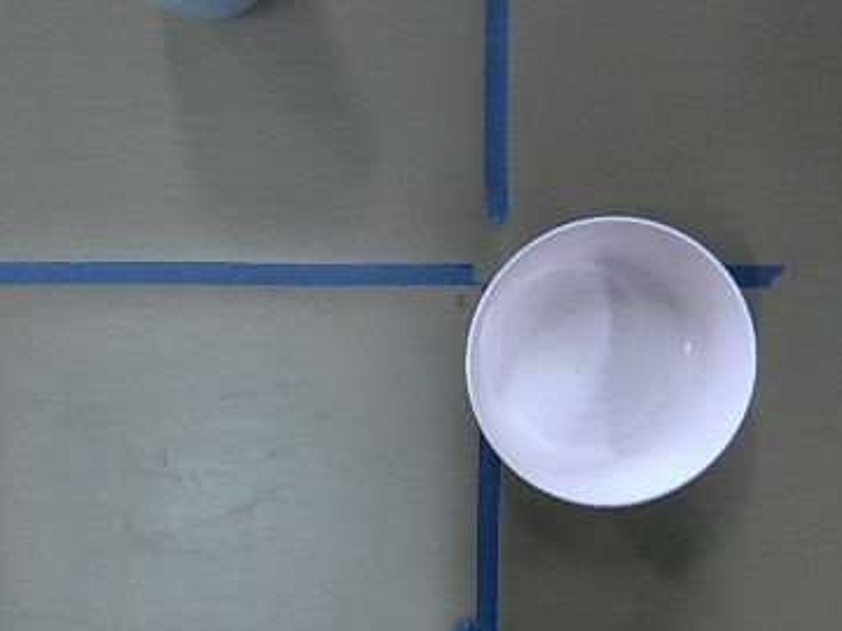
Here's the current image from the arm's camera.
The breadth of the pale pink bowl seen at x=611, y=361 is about 12.0 cm.
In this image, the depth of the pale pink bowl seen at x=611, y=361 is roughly 48.7 cm.
